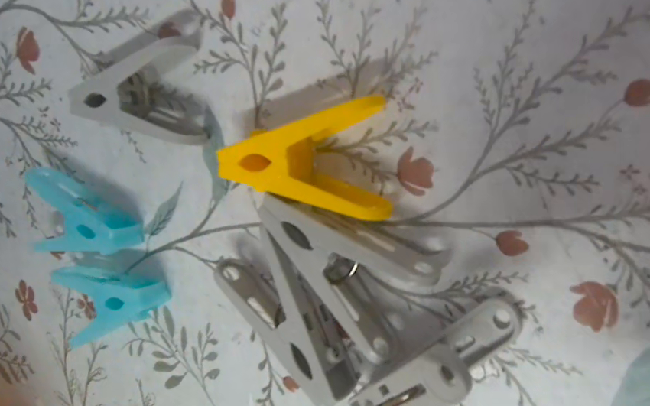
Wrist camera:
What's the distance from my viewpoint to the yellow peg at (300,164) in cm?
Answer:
15
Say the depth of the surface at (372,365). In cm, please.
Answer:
16
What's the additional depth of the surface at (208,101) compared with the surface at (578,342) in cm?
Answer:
6
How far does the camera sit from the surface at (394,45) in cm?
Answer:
14
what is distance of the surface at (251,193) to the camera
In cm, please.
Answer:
17
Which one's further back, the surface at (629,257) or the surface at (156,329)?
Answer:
surface at (156,329)
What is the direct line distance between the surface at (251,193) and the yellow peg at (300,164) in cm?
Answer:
3
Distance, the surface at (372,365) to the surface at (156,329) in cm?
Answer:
10
